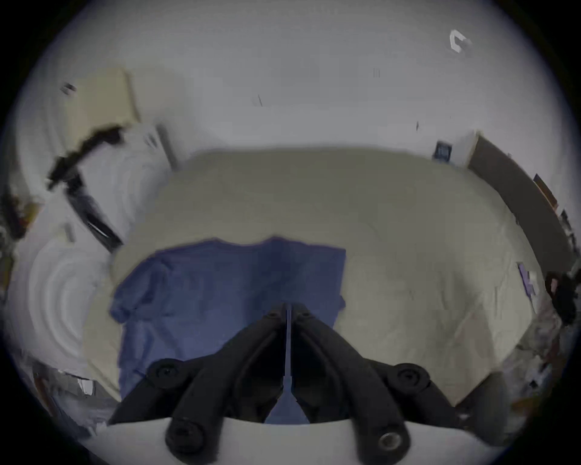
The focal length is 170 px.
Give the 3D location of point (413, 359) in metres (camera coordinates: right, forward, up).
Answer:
(0.233, 0.210, -0.239)

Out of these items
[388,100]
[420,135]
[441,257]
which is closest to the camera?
[441,257]

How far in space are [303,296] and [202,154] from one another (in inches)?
37.33

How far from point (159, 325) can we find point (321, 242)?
0.426 meters

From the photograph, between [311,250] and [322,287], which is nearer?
[322,287]

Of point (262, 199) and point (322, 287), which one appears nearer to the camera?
point (322, 287)

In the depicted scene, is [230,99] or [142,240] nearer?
[142,240]

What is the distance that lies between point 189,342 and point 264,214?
14.27 inches

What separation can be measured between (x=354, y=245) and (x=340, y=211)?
0.391 ft

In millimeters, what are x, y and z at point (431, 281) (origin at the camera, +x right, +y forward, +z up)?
(330, 305, -112)

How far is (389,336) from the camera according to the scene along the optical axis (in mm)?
248

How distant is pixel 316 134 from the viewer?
86.6cm

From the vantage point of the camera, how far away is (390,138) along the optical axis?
0.838 m

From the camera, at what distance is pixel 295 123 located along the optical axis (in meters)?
0.821

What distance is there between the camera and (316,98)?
27.87 inches

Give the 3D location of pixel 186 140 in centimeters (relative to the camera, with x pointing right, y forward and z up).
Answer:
(-65.9, 85.6, 59.2)

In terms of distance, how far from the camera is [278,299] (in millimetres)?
311

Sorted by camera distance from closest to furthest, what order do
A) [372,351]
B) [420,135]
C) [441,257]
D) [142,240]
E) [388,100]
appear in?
[372,351] → [441,257] → [142,240] → [388,100] → [420,135]

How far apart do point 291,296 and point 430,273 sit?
1.103ft

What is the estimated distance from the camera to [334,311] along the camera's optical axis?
290mm

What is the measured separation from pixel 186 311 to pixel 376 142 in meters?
1.183

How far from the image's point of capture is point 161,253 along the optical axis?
39.2cm

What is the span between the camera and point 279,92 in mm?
689
